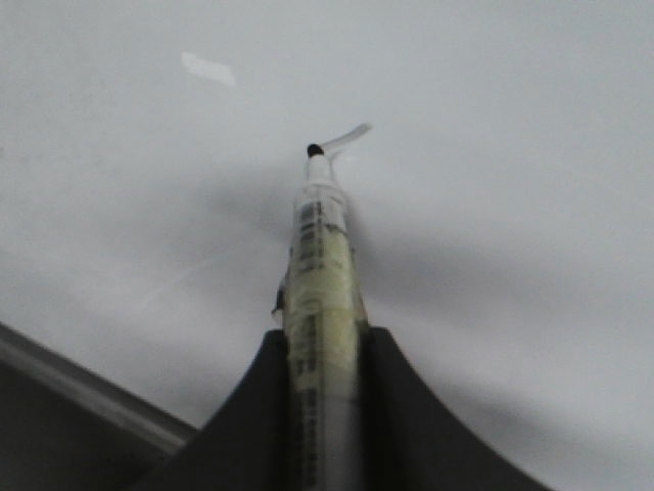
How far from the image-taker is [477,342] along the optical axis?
0.153 meters

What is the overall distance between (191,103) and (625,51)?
0.125 meters

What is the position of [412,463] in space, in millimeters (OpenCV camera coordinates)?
(11, 30, 66)

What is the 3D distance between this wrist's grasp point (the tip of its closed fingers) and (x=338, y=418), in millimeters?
29

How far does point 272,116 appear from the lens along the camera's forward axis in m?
0.157

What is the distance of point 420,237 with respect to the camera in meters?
0.154

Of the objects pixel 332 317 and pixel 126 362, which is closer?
pixel 332 317

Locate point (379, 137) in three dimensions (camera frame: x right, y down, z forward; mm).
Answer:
(15, -29, 151)

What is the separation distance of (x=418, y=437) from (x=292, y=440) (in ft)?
0.081

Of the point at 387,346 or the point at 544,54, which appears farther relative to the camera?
the point at 544,54

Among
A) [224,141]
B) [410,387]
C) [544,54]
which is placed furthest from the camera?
[224,141]

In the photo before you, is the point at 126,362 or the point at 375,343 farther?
the point at 126,362

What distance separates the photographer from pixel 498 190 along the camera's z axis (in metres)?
0.144

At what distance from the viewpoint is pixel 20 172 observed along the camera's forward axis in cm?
18.6

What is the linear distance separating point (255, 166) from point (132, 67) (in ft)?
0.170

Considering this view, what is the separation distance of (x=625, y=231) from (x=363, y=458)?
0.324ft

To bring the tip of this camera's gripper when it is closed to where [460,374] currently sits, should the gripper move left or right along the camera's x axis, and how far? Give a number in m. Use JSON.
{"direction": "right", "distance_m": 0.040}

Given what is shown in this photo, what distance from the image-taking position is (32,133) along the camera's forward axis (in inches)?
7.04

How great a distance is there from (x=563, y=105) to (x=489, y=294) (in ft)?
0.185

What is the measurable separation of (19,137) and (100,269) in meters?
0.055

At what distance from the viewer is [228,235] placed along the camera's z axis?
168 mm

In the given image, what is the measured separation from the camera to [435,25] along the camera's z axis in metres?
0.139

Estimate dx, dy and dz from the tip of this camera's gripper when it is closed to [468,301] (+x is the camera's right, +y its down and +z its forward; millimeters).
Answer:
(41, -12, 35)

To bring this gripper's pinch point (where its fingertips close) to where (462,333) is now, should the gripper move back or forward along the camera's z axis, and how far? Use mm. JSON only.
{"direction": "forward", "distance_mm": 36}

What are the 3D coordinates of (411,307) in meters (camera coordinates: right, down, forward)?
(0.025, 0.023, 0.157)

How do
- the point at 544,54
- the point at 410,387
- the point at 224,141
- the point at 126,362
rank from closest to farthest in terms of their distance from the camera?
1. the point at 410,387
2. the point at 544,54
3. the point at 224,141
4. the point at 126,362

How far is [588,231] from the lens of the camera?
0.140 meters
